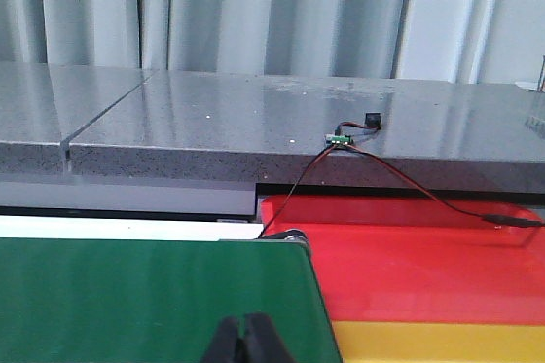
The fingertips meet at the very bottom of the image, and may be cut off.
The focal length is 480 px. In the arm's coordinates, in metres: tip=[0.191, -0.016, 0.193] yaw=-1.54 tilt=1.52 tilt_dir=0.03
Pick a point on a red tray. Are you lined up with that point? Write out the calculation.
Red tray: at (395, 260)
Where the gripper would land if lowered vertically: below the image
Error right in the image ≈ 0.157 m
Error up in the image ≈ 0.368 m
Image right, in the arm's axes = (cos(yaw), sin(yaw)) = (cos(-1.54), sin(-1.54)) = (0.031, -1.000)
Image up, in the arm's axes = (-sin(yaw), cos(yaw)) = (1.000, 0.031)
Move = error right * image right + error up * image up = 0.157 * (0.031, -1.000) + 0.368 * (1.000, 0.031) = (0.373, -0.146) m
Goal = tip + move = (0.191, -0.016) + (0.373, -0.146) = (0.564, -0.162) m
Length of the move = sqrt(0.373^2 + (-0.146)^2) = 0.401 m
Lined up (within 0.02 m)? 0.401 >= 0.02, so no
